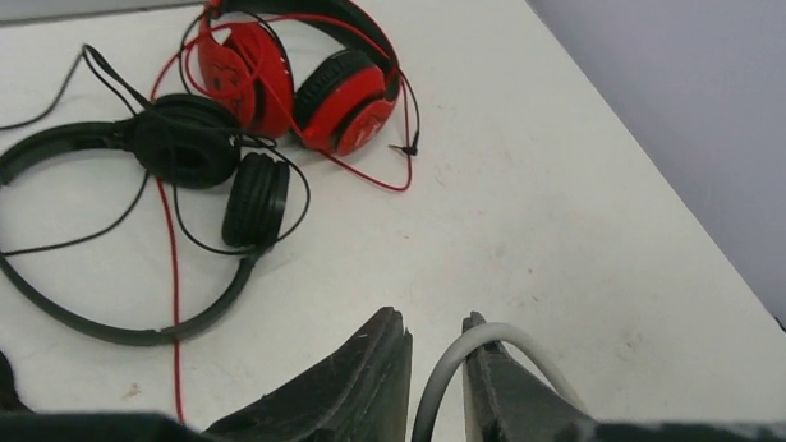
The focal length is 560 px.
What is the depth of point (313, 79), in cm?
41.7
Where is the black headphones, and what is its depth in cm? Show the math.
Position in the image: (184, 136)
Edge pixels: (45, 310), (224, 109)
Apparent span = sqrt((224 - 45)^2 + (310 - 109)^2) = 269 px
Actual span ≈ 16.6 cm
Distance from the camera = focal length * actual span / apparent span = 560 * 16.6 / 269 = 34.6 cm
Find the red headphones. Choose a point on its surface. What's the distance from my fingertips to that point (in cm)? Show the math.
Where the fingertips would meet: at (431, 320), depth ≈ 14.9 cm
Red headphones: at (339, 109), depth ≈ 42.1 cm
Forward = object depth - fingertip depth = 42.1 - 14.9 = 27.2 cm
Right of the fingertips ≈ -8.0 cm
Down from the fingertips ≈ -13.0 cm
Distance = sqrt(forward^2 + right^2 + down^2) = sqrt(27.2^2 + (-8.0)^2 + (-13.0)^2) = 31.2 cm
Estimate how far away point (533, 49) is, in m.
0.72
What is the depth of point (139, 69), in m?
0.43
